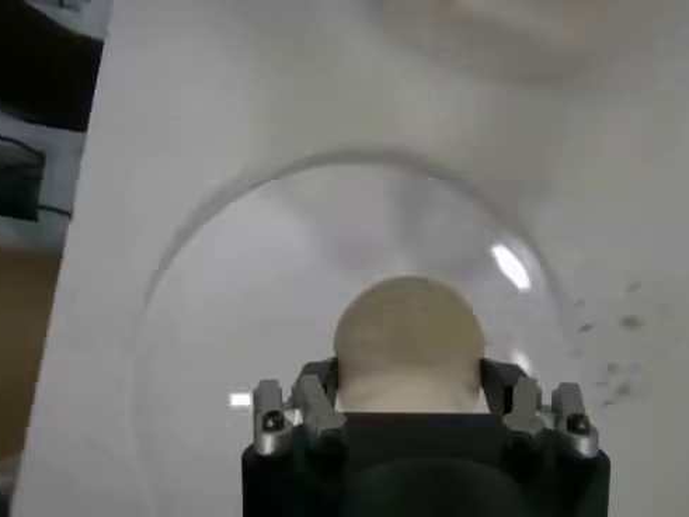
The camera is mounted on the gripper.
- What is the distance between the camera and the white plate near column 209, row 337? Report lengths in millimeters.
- 341 mm.
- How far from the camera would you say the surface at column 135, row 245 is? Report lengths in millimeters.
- 346 mm.
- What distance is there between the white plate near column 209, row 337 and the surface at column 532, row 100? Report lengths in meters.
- 0.316 m.
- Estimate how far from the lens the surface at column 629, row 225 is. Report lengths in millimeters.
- 366 mm.
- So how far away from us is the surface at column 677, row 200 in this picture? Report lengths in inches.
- 14.5 in.
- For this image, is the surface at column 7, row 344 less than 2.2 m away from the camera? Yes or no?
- Yes.
